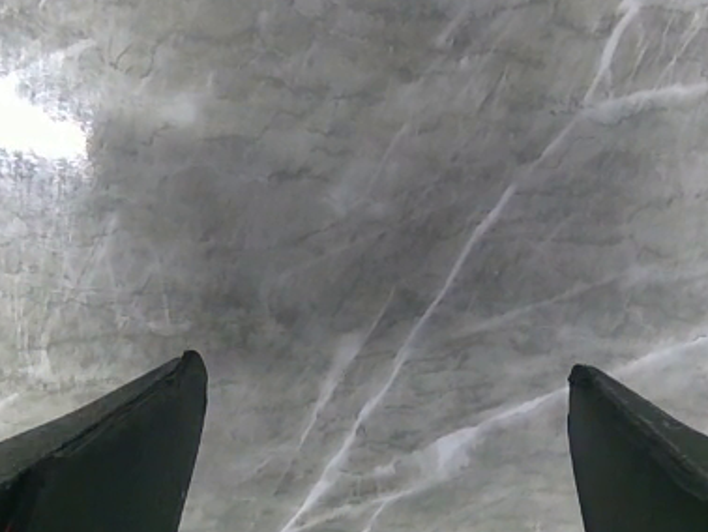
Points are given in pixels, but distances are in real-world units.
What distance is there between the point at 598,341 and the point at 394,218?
0.065m

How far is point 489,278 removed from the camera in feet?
0.559

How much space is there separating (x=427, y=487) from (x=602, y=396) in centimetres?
9.0

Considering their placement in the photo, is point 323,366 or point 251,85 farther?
point 323,366

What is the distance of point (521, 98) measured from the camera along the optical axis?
0.498 feet

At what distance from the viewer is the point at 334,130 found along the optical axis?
0.494ft

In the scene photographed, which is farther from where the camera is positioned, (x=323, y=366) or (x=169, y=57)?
(x=323, y=366)

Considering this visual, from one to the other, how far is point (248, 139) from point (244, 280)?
3.2cm

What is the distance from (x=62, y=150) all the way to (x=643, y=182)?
12.3 cm

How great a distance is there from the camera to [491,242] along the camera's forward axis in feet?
0.545

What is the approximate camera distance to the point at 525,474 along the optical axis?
0.201 m

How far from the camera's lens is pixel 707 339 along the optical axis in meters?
0.186

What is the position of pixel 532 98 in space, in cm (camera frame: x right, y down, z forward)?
(3.8, -3.5, 15.2)

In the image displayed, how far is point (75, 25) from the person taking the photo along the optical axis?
137 millimetres

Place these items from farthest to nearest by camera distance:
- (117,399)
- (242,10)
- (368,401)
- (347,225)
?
(368,401), (347,225), (242,10), (117,399)

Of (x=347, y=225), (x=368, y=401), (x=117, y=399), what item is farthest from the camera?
(x=368, y=401)

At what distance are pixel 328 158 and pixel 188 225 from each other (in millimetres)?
33

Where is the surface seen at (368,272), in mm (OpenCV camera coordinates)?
(3, 2, 166)

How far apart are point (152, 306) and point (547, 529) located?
0.433 ft

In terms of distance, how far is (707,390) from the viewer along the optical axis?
0.194m

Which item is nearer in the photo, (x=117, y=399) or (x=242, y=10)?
(x=117, y=399)

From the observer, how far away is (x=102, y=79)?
0.142 m

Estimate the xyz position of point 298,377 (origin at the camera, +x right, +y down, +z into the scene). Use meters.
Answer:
(-0.013, 0.027, 0.177)
